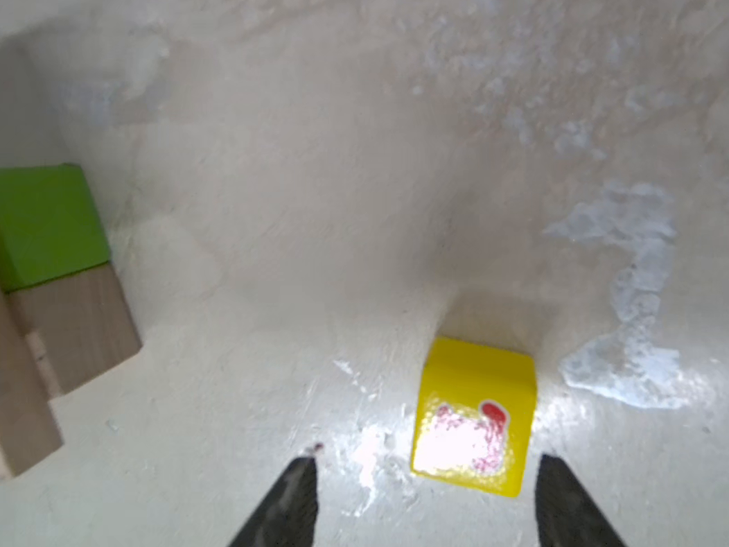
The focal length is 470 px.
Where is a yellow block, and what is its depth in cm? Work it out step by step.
Pixel: (479, 382)
Endpoints: (418, 405), (531, 428)
Apparent span = sqrt((531 - 418)**2 + (428 - 405)**2) = 115 px
Physical span ~ 2.8 cm
Depth = focal length * physical span / apparent span = 470 * 2.8 / 115 = 11.4 cm
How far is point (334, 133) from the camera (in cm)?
13.1
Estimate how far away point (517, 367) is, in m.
0.126
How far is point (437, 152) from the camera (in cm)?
12.8
